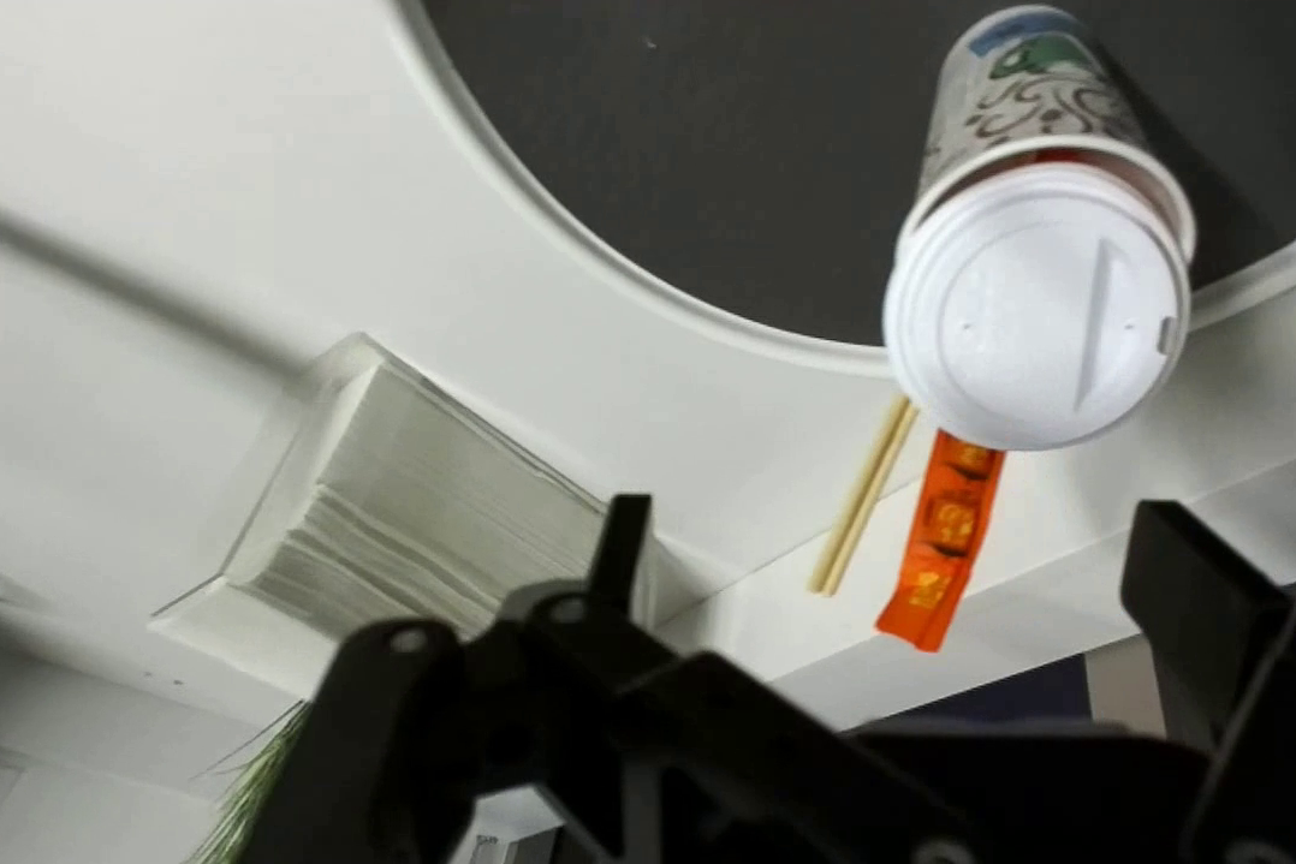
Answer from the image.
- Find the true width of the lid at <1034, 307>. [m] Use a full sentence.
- The lid at <1034, 307> has a width of 0.086 metres.
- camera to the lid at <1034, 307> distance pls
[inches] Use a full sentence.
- In camera coordinates, the lid at <1034, 307> has a depth of 10.3 inches.
